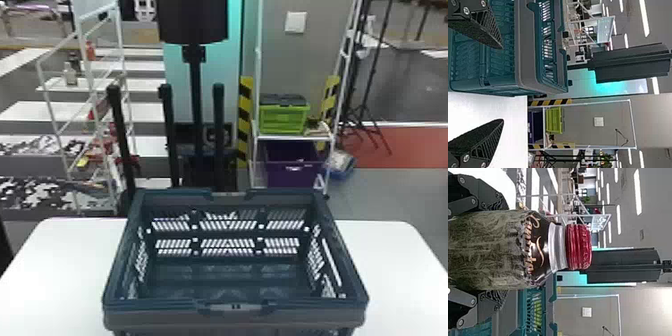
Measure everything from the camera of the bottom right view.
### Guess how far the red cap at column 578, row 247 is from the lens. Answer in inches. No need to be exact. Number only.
5

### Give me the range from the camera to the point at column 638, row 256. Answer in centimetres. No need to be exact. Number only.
147

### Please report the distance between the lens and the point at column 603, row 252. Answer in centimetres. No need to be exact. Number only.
156

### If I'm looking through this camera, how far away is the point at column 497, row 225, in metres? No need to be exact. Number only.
0.12

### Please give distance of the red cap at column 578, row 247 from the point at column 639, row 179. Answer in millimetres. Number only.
5058

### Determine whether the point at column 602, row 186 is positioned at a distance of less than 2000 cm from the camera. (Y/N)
Y.

